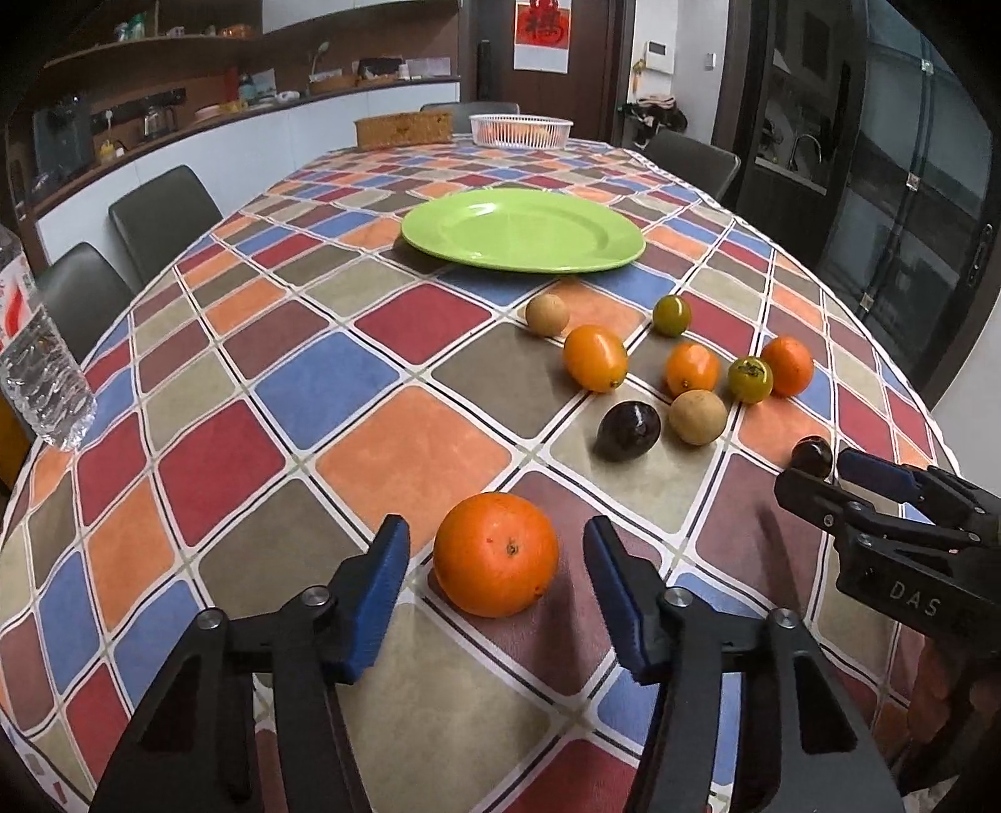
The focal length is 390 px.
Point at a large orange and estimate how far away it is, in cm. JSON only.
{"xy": [496, 554], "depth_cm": 10.6}
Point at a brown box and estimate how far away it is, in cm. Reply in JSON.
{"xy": [404, 129], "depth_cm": 75.1}
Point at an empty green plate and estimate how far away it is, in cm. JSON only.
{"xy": [523, 230], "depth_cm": 33.0}
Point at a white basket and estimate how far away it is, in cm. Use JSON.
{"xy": [521, 130], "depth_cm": 71.3}
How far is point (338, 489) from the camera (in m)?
0.154
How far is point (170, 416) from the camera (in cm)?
17.8
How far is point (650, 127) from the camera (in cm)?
150.5
